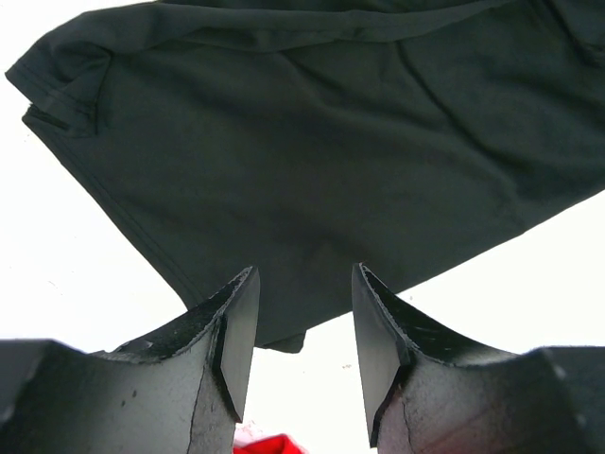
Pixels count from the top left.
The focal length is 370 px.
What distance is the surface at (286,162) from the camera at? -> 28.5 cm
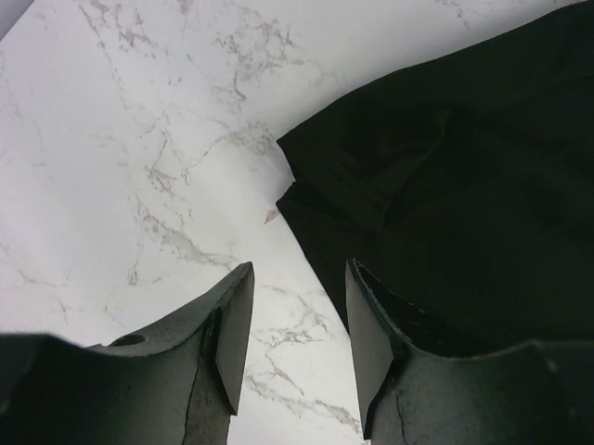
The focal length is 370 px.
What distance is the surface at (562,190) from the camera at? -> 16.9 cm
